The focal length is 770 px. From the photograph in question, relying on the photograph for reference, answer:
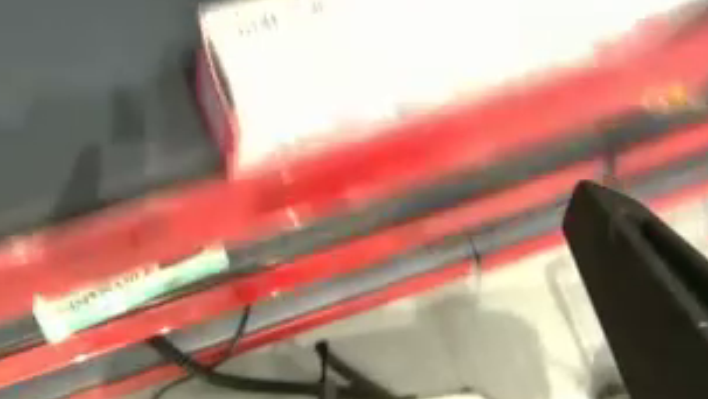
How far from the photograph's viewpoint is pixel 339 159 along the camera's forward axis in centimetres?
32.7

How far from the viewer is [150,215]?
302mm

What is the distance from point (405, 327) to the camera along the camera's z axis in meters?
1.281

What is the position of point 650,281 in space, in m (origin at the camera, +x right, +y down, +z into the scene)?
(0.039, 0.011, 0.113)

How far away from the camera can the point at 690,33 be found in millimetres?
369

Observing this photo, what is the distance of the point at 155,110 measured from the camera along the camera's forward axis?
30.9cm

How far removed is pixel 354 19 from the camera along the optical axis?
0.267m

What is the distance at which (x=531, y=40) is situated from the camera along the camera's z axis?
28.3 centimetres

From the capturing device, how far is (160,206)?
30.3 cm

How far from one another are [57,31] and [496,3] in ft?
0.568

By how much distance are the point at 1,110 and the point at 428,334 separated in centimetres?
105.2

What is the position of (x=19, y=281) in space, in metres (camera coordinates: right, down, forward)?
(-0.135, 0.033, 0.293)

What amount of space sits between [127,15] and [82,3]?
2.0cm

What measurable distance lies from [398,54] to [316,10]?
0.031 metres

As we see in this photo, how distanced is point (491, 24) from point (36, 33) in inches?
7.08

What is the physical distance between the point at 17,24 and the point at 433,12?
16.9 centimetres

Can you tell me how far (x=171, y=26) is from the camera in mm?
320

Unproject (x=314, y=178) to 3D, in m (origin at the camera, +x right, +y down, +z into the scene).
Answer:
(-0.018, -0.009, 0.327)
